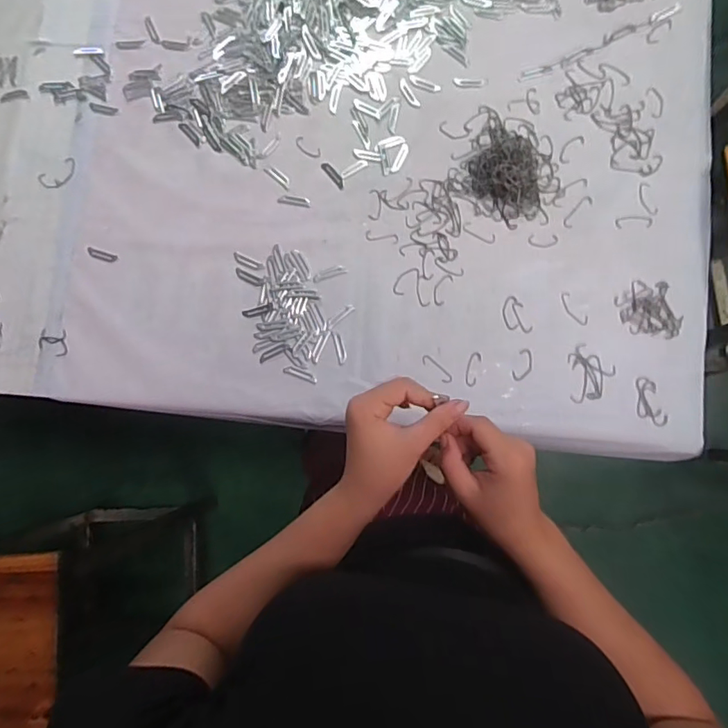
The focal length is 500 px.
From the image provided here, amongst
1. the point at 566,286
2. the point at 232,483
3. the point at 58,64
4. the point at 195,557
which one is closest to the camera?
the point at 566,286

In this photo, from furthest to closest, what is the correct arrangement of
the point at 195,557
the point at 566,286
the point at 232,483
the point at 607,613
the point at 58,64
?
the point at 232,483 > the point at 195,557 > the point at 58,64 > the point at 566,286 > the point at 607,613

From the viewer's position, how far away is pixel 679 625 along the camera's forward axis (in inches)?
58.62

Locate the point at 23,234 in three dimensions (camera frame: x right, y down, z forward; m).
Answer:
(-0.431, -0.164, 0.635)

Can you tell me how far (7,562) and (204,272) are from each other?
0.545 meters

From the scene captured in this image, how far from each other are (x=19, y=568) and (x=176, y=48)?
766mm

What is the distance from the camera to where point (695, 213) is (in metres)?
0.582

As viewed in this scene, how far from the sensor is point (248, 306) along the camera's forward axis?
60.4 centimetres

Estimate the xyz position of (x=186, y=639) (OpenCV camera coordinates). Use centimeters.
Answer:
(-12.8, 19.9, 36.1)

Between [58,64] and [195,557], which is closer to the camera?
[58,64]

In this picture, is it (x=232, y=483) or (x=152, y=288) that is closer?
(x=152, y=288)

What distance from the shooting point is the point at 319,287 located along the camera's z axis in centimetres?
60.4

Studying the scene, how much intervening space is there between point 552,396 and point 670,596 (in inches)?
51.55

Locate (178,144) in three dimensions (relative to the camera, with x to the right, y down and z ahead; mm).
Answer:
(-233, -275, 633)

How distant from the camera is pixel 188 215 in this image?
0.622 meters

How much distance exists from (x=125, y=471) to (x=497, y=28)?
53.79 inches

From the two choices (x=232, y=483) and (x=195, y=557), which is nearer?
(x=195, y=557)

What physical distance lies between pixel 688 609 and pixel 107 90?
6.101 ft

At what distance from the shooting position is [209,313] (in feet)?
1.995

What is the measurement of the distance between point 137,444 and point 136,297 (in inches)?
37.77

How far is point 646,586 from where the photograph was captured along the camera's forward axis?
4.898 ft

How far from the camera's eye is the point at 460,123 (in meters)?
0.624

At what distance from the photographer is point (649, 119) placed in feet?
2.000
